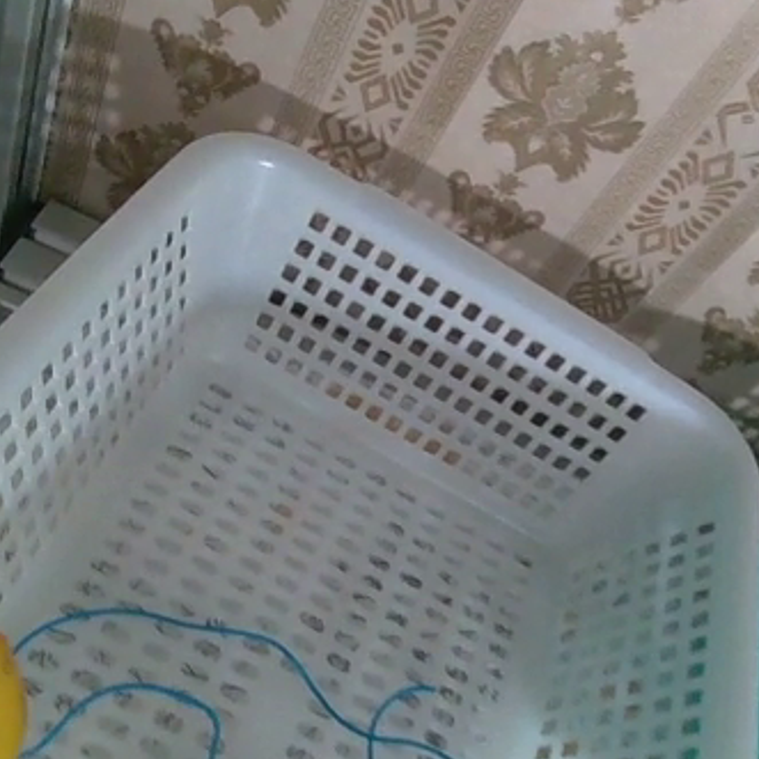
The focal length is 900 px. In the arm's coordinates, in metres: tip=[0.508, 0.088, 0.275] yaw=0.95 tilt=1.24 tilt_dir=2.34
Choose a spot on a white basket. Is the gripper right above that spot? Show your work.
White basket: at (464, 368)
Where the gripper would land: below the picture
Error right in the picture ≈ 0.093 m
Error up in the picture ≈ 0.220 m
Picture right, in the arm's axes = (cos(yaw), sin(yaw)) = (cos(0.95), sin(0.95)) = (0.582, 0.813)
Picture up, in the arm's axes = (-sin(yaw), cos(yaw)) = (-0.813, 0.582)
Move = error right * picture right + error up * picture up = 0.093 * (0.582, 0.813) + 0.220 * (-0.813, 0.582) = (-0.125, 0.204) m
Goal = tip + move = (0.508, 0.088) + (-0.125, 0.204) = (0.383, 0.292) m
Length of the move = sqrt((-0.125)^2 + 0.204^2) = 0.239 m
Lined up (within 0.02 m)? 0.239 >= 0.02, so no
